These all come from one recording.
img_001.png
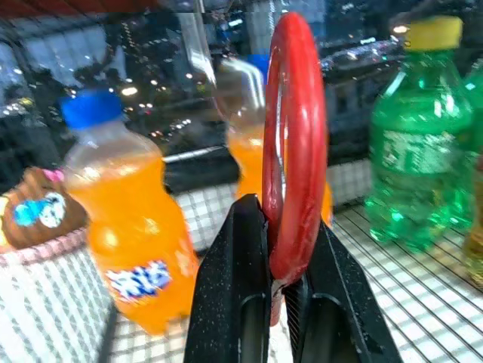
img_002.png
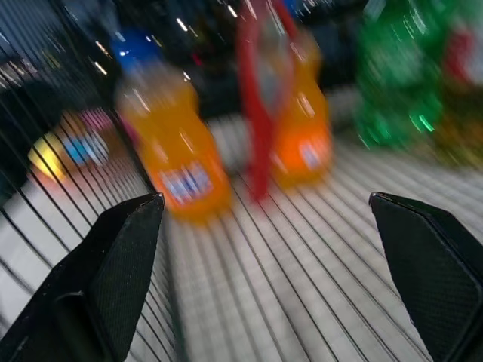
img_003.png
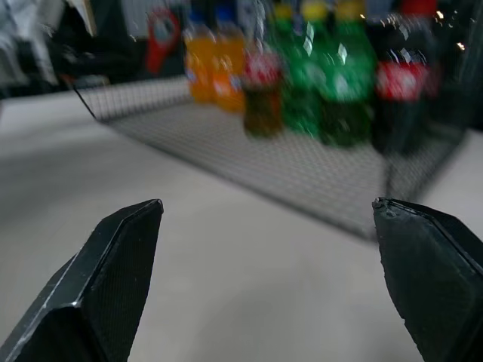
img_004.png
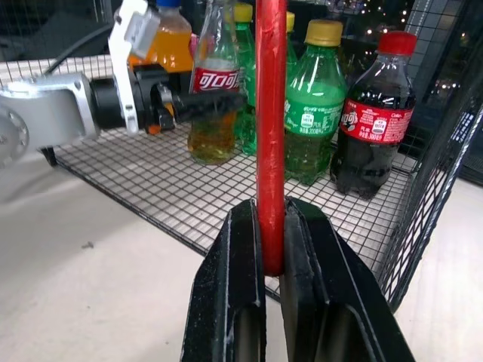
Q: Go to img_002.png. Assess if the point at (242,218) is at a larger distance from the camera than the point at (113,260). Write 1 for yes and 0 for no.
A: 1
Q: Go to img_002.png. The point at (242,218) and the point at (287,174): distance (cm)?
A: It's about 5.6 cm.
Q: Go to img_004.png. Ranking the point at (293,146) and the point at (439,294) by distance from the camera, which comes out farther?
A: That's the point at (293,146).
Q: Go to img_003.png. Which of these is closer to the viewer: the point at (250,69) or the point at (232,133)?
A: Going with the point at (250,69).
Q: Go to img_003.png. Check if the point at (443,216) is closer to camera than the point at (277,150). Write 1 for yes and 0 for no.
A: 1
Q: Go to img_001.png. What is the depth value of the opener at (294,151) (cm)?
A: It's 5.3 cm away.
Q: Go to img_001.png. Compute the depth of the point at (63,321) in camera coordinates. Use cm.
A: Roughly 21.4 cm.
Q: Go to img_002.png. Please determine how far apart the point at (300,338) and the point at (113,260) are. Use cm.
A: About 12.7 cm, straight-line.
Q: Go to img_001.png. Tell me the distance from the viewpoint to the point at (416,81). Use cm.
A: Depth: 19.9 cm.
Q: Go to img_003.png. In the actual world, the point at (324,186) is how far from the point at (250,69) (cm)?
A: About 17.6 cm apart.
